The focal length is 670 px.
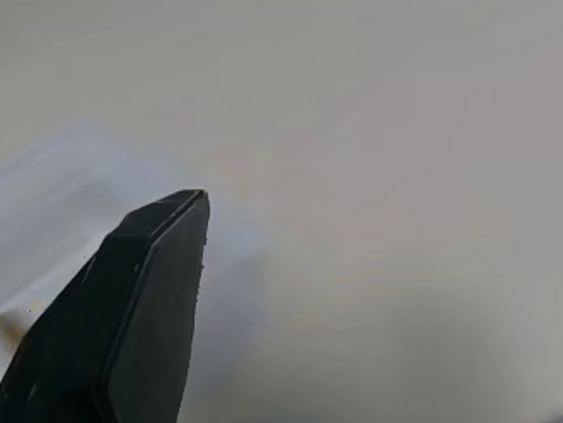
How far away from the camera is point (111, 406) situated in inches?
3.15

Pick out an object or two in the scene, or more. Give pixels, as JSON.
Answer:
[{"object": "box", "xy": [33, 260]}]

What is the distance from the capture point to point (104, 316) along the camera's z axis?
8.8 centimetres

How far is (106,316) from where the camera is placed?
0.088m

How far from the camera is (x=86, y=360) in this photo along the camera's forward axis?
0.268 ft

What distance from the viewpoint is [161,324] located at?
100mm
